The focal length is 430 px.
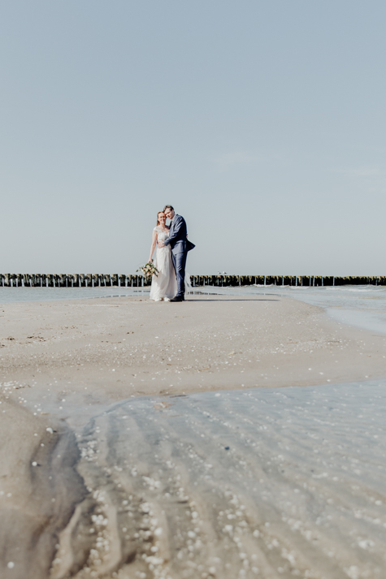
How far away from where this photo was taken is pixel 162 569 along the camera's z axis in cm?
134

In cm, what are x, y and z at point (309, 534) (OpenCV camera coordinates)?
(41, 87, 152)

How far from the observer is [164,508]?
1.68 metres

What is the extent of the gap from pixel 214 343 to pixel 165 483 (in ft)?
11.7

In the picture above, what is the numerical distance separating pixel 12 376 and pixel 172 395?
1.48m

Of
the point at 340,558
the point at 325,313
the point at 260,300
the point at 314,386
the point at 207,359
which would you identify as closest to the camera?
the point at 340,558

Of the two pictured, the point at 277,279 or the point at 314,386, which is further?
the point at 277,279

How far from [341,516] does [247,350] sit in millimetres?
3424

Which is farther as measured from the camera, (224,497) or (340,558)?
(224,497)

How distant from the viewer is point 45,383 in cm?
357

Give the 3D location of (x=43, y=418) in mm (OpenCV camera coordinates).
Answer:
(-956, 829, 2710)

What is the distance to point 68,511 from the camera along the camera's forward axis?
1.66m

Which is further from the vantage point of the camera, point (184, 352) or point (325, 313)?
point (325, 313)

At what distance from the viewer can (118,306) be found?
36.2ft

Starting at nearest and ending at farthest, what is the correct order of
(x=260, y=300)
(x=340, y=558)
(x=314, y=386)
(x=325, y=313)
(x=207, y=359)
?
(x=340, y=558), (x=314, y=386), (x=207, y=359), (x=325, y=313), (x=260, y=300)

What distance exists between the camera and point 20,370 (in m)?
3.93

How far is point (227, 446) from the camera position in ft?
7.56

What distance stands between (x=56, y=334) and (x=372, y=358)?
4.08 m

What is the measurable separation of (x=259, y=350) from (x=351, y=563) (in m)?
3.72

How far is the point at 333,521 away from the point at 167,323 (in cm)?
585

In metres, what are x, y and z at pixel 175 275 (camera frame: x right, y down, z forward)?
(-0.54, -0.42, 13.61)

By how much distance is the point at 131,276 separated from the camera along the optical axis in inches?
1541

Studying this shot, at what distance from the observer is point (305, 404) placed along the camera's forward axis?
309 centimetres
